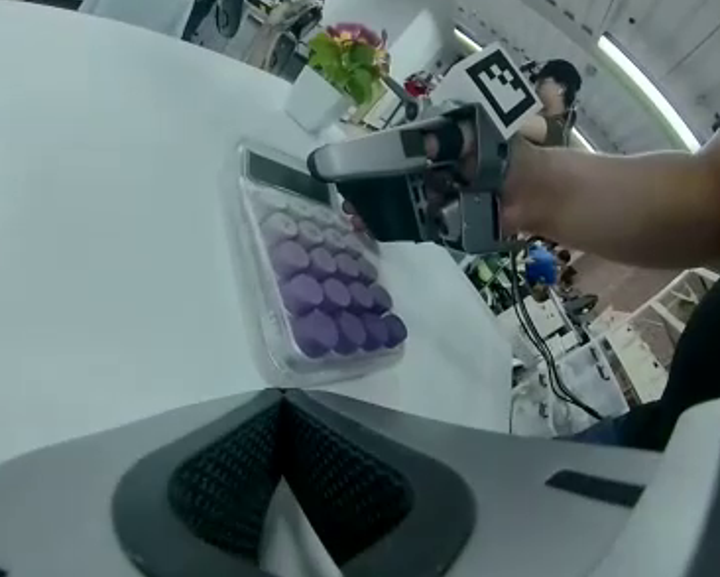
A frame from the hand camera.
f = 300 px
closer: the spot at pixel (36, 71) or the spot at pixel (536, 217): The spot at pixel (36, 71).
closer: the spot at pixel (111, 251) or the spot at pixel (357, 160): The spot at pixel (111, 251).
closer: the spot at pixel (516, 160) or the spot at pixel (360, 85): The spot at pixel (516, 160).
